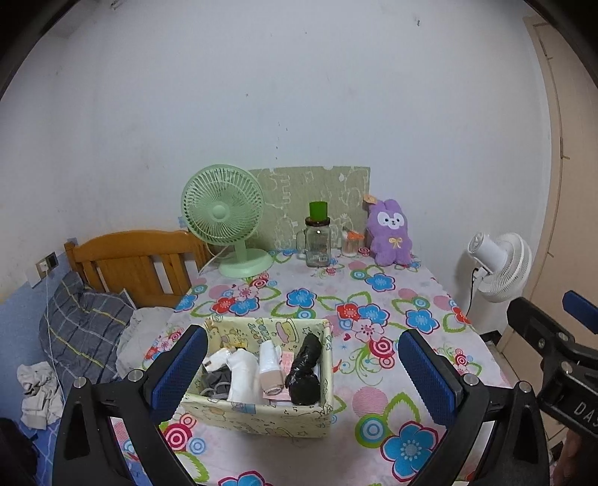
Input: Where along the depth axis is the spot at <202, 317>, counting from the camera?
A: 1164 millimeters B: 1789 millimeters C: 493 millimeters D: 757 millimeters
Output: C: 493 millimeters
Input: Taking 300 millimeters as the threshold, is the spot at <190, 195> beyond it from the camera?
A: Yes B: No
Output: A: Yes
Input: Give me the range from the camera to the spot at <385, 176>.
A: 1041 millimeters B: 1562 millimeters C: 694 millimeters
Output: C: 694 millimeters
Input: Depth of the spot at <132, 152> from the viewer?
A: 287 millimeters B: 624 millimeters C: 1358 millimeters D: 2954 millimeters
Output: B: 624 millimeters
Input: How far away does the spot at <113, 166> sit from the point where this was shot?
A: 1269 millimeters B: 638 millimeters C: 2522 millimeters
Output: B: 638 millimeters
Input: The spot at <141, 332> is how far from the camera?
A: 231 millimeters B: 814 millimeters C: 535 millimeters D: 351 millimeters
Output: C: 535 millimeters
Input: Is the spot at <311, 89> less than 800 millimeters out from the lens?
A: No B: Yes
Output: B: Yes
